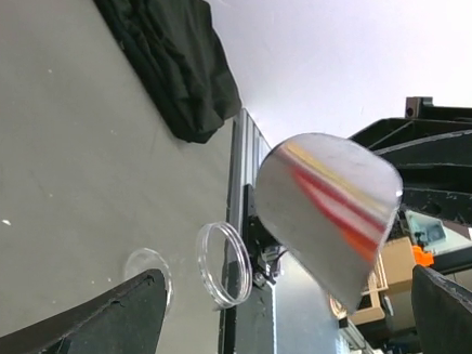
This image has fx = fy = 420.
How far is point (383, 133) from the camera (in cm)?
28.0
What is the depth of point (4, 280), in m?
0.296
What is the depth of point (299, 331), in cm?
81.4
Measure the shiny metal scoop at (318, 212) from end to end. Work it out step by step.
Real span ≈ 5.4 cm
Edge pixels: (299, 260), (349, 140)
Span in the image = √((349 − 299)² + (260 − 140)²) = 130 px
